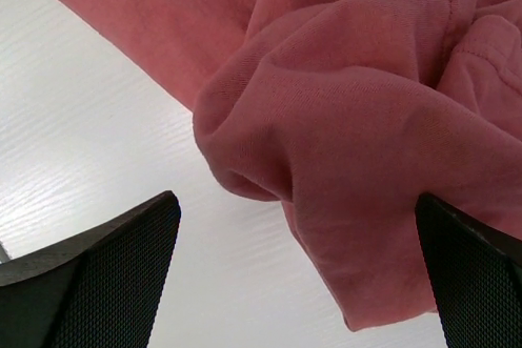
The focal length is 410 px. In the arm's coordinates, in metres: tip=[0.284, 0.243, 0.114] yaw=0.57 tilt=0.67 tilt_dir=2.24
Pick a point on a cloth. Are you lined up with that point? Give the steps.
Cloth: at (346, 67)
Spot straight below the gripper: (294, 200)
Gap right in the image ~ 0.017 m
Gap up in the image ~ 0.047 m
Image right, in the arm's axes = (cos(yaw), sin(yaw)) = (cos(0.57), sin(0.57)) = (0.842, 0.540)
Image up, in the arm's axes = (-sin(yaw), cos(yaw)) = (-0.540, 0.842)
Move = gap right * image right + gap up * image up = 0.017 * (0.842, 0.540) + 0.047 * (-0.540, 0.842) = (-0.011, 0.049) m
New position = tip + move = (0.284, 0.243) + (-0.011, 0.049) = (0.273, 0.292) m
Length of the move = sqrt((-0.011)**2 + 0.049**2) = 0.050 m
Lined up (within 0.02 m)? 0.050 >= 0.02, so no
